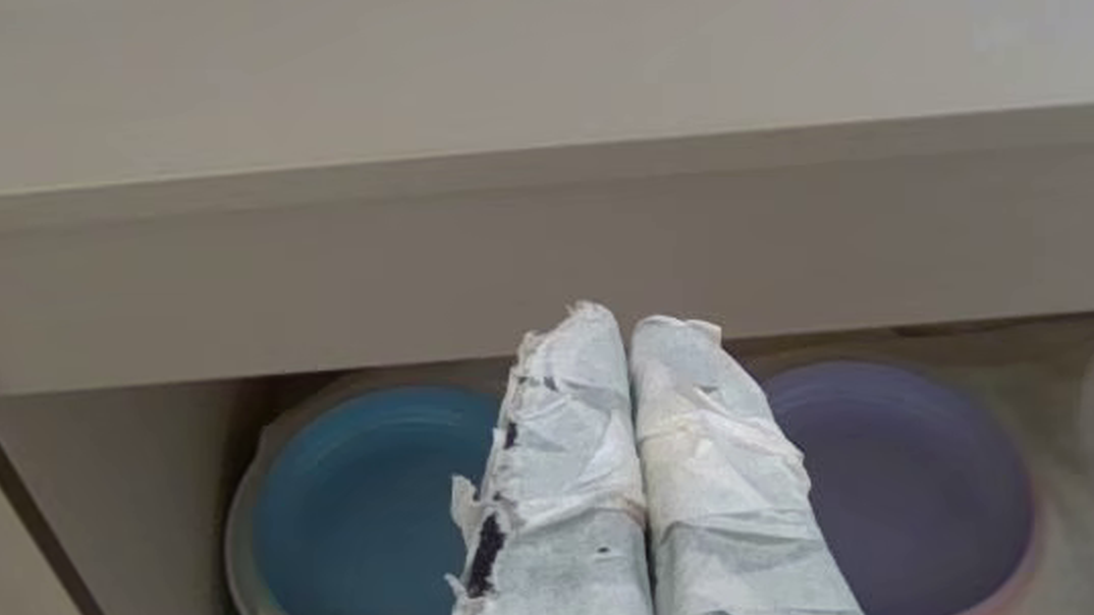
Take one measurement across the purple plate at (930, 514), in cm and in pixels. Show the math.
True span ≈ 17.4 cm
Edges: (869, 363), (971, 614)
Span in pixels = √((971 − 869)² + (614 − 363)²) = 271 px
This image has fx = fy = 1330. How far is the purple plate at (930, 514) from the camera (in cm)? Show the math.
Depth = focal length × true span ÷ span in pixels = 1330 × 17.4 ÷ 271 = 85.4 cm
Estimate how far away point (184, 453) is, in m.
0.743
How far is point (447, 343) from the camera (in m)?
0.460
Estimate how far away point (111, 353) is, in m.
0.467
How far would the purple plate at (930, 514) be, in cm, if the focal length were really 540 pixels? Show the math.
Depth = focal length × true span ÷ span in pixels = 540 × 17.4 ÷ 271 = 34.7 cm
